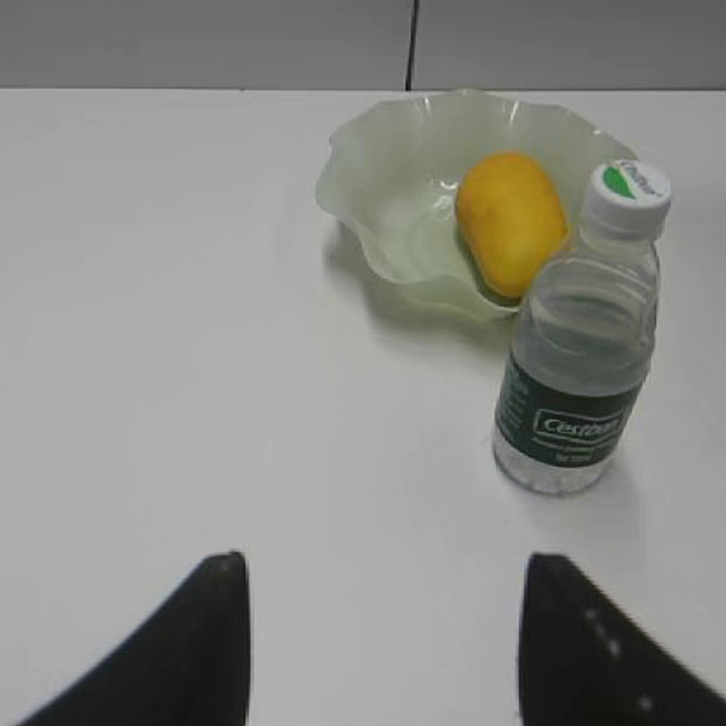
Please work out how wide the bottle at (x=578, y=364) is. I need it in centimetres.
5.7
